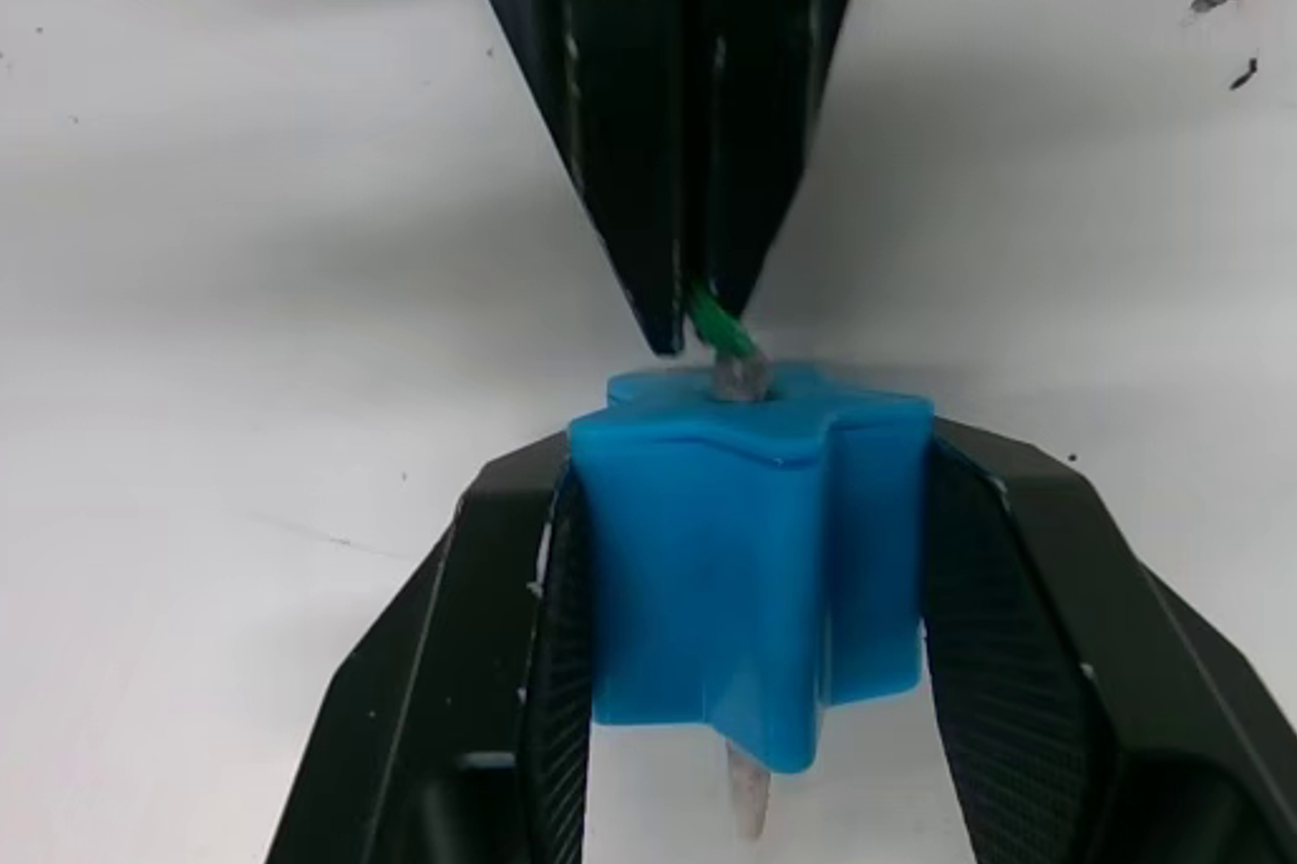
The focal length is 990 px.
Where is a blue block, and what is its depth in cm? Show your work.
Location: (746, 555)
Endpoints: (753, 401), (753, 759)
Size in pixels = 759 - 401 = 358 px
Actual size: about 3.0 cm
Distance from the camera = focal length * actual size / size in pixels = 990 * 3.0 / 358 = 8.3 cm
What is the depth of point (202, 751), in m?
0.106
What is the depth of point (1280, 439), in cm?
11.0
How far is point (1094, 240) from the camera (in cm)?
10.7
